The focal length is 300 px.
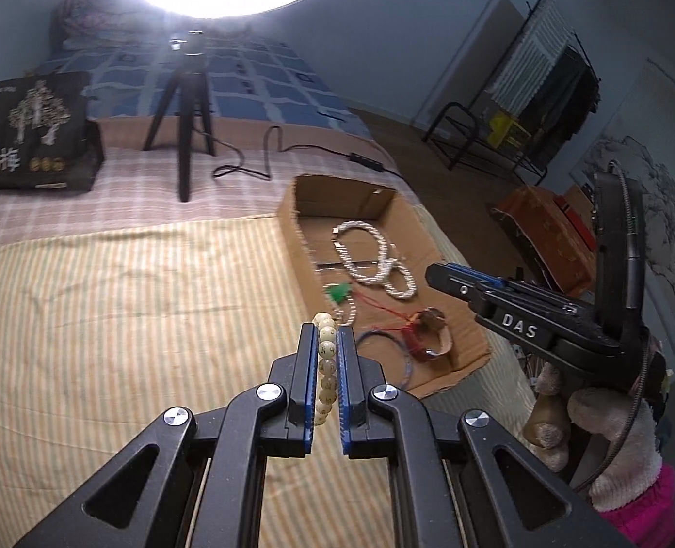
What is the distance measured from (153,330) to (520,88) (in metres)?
2.24

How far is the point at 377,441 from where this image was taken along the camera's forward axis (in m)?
0.07

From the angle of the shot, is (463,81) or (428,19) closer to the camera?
(428,19)

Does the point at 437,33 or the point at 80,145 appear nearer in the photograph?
the point at 80,145

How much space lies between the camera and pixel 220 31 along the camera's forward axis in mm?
703

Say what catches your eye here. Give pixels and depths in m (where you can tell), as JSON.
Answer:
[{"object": "black printed bag", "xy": [28, 132]}, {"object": "cream bead bracelet", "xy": [326, 364]}, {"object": "black tripod", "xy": [188, 146], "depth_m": 0.298}, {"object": "cardboard box", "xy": [292, 228], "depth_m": 0.284}]

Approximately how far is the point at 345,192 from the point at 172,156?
9.91 inches

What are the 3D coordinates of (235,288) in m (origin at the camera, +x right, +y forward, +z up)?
(-0.100, 0.281, -0.014)

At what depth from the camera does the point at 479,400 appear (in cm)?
32.3

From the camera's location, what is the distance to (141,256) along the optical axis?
0.821 feet

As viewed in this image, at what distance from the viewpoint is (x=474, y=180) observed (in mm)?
1828

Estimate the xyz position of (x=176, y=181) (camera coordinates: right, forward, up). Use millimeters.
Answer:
(-207, 332, 118)

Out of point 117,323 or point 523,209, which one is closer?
point 117,323

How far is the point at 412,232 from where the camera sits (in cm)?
38.7

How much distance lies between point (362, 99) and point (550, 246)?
145.5cm

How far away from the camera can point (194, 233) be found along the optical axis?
291mm

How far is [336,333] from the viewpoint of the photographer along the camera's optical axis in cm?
12.1

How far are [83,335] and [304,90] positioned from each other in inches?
32.83
